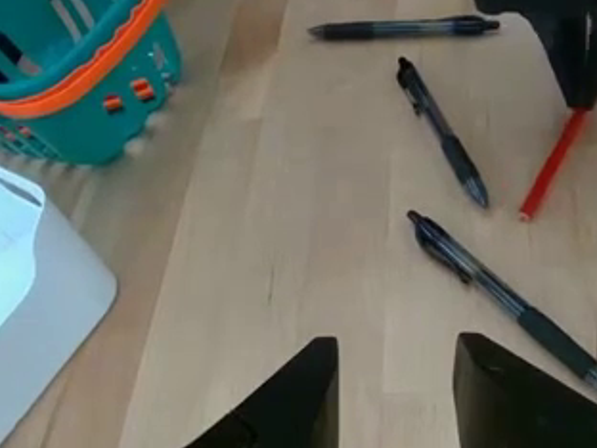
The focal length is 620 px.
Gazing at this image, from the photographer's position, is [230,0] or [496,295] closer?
[496,295]

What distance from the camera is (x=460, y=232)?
326mm

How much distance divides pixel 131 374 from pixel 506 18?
328 mm

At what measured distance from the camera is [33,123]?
42.0 cm

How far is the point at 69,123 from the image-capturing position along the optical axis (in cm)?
42.8

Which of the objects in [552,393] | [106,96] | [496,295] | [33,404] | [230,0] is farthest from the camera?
[230,0]

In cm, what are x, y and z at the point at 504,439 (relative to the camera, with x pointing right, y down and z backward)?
(2.5, 2.7, -7.4)

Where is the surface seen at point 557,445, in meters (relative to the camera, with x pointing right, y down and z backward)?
(0.028, 0.024, -0.065)

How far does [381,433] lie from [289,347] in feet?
0.228

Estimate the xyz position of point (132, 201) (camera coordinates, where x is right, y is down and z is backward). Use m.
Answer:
(-0.115, -0.015, -0.440)

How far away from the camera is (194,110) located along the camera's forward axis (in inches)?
18.90

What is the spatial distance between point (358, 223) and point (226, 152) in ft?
0.417

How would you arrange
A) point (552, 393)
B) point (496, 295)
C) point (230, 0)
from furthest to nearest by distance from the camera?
point (230, 0) → point (496, 295) → point (552, 393)

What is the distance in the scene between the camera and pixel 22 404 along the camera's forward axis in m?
0.353

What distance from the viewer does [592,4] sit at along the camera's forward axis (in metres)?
0.235

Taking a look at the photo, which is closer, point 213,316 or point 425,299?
point 425,299

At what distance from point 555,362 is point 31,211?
1.054 ft

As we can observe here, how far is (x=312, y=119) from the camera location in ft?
1.389

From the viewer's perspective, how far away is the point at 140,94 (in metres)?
0.469

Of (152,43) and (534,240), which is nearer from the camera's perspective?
(534,240)

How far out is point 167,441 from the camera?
314 millimetres

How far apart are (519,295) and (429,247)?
54 millimetres

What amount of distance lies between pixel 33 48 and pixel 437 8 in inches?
14.77
